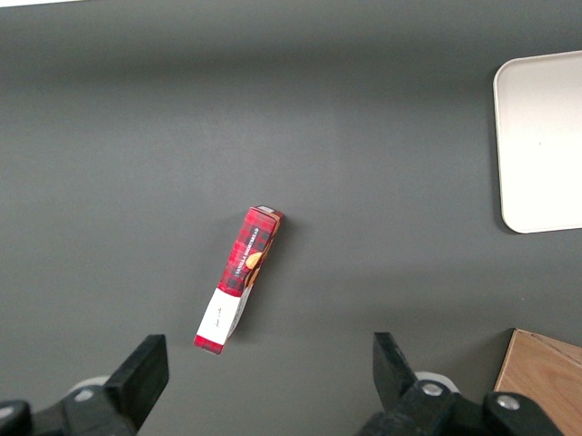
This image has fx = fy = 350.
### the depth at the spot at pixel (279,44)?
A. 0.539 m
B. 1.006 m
A

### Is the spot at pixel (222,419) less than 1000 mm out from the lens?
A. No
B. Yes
B

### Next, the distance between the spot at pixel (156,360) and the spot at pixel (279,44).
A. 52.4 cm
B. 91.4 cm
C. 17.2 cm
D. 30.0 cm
A

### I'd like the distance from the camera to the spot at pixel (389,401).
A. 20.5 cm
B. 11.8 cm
B

